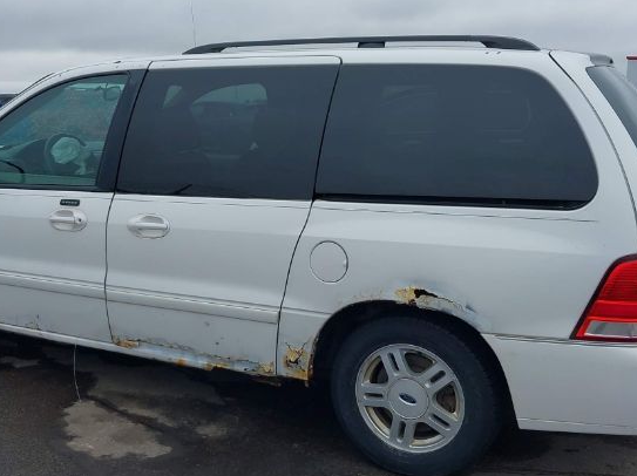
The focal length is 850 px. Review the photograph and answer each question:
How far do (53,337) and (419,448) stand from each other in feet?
6.83

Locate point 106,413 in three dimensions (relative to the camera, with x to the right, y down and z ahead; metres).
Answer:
(-1.10, 0.91, 4.34)

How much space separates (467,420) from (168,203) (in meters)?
1.68

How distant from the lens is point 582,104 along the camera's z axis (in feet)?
11.1

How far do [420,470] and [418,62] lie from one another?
1752 millimetres

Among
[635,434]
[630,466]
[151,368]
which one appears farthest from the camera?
[151,368]

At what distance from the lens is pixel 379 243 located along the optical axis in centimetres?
353

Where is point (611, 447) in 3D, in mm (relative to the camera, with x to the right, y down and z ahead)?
(1385, 992, 4151)

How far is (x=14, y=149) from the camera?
15.2ft

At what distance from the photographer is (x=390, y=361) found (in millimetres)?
3657

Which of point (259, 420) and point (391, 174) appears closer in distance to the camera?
point (391, 174)

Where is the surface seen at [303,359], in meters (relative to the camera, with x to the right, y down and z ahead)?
(-0.07, 0.54, 3.81)

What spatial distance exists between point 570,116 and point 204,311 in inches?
71.1

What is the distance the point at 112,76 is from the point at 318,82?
3.93 feet

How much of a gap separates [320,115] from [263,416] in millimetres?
1601

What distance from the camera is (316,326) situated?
3.72 m

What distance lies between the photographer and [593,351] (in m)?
3.29

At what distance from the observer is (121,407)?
14.5 ft

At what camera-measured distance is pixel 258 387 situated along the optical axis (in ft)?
15.7

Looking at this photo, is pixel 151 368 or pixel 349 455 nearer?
pixel 349 455

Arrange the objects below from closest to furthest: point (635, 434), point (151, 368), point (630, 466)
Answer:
point (635, 434)
point (630, 466)
point (151, 368)

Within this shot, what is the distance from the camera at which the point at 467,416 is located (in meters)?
3.54
